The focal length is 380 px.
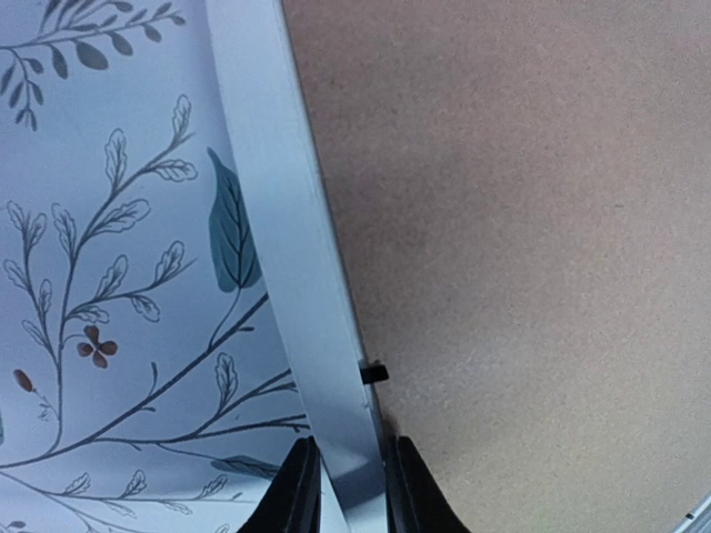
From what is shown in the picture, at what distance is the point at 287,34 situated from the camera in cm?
8.3

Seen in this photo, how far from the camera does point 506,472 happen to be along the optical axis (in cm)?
10.7

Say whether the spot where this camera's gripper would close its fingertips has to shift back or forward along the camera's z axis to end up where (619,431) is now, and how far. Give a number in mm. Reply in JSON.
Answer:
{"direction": "forward", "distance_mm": 22}

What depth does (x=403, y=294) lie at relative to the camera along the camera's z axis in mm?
94

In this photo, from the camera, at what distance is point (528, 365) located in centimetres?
10.2

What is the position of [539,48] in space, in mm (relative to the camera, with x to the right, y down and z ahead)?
(56, -64, 92)

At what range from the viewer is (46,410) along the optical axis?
83mm

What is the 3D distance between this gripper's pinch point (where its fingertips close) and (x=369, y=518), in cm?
2.4

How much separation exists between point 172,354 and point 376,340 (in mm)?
53

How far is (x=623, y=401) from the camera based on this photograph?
0.11m

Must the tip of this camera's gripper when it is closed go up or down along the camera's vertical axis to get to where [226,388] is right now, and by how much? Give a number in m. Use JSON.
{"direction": "up", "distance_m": 0.018}

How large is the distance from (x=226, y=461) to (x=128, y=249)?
6.6 centimetres

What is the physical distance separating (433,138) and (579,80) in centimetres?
5.7

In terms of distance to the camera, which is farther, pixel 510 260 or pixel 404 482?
pixel 510 260

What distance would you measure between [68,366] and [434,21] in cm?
14.0

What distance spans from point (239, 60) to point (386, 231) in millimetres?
55

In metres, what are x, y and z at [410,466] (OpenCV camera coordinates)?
(0.013, 0.046, 0.075)

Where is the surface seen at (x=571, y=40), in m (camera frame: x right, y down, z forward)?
(0.070, -0.071, 0.093)

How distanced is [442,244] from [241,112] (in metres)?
0.06

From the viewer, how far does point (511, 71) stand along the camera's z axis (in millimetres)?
91

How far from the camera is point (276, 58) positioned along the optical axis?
0.263 feet

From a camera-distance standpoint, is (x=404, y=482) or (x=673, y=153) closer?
(x=404, y=482)

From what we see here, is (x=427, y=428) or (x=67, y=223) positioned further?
(x=427, y=428)

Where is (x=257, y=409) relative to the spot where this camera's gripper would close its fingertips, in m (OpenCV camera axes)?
(-0.026, -0.011, 0.003)

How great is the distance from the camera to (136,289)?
0.282ft
